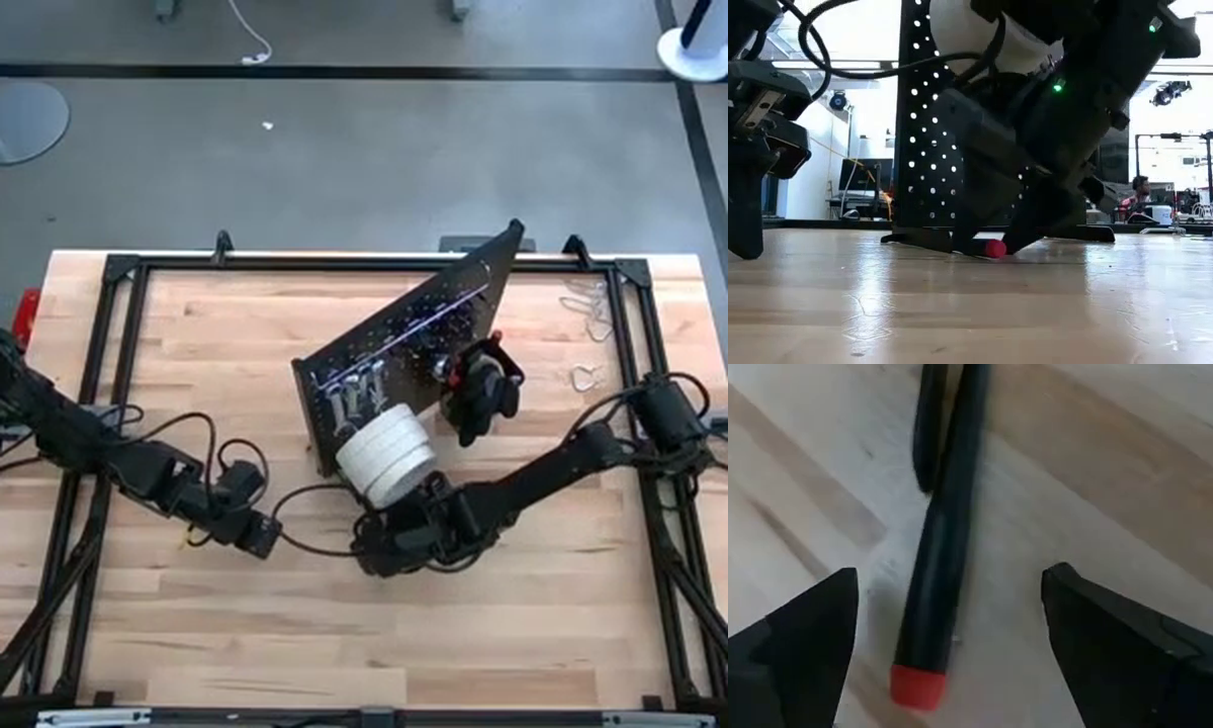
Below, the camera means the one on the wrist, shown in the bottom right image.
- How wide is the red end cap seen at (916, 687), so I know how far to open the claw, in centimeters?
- 1.4 cm
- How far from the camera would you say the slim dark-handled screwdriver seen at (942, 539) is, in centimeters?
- 11.0 cm
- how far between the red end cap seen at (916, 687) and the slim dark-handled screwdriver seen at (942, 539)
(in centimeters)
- 3.9 cm
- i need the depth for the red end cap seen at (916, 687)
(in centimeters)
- 10.1 cm
